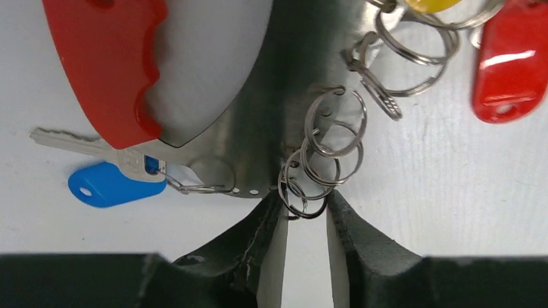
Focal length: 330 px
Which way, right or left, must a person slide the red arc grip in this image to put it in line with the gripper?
right
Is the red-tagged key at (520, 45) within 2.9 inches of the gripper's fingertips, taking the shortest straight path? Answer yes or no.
no
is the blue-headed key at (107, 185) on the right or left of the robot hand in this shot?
left
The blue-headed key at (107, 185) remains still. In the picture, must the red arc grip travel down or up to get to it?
down
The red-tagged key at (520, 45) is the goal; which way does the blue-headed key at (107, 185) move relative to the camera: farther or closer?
closer
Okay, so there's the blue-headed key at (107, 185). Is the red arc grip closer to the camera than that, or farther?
closer
